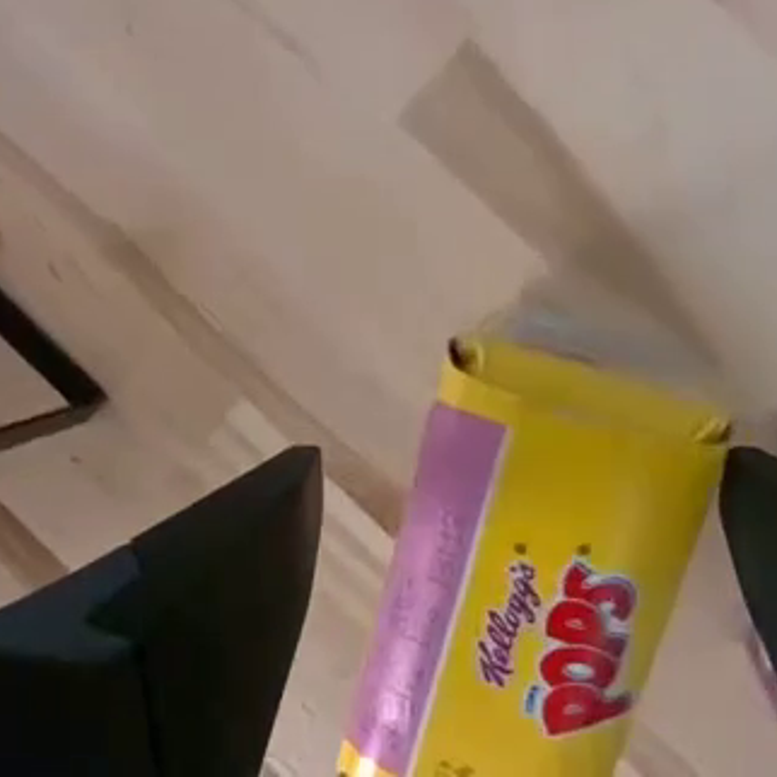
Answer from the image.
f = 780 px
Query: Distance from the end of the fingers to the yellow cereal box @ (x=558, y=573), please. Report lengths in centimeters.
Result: 1.3 centimeters
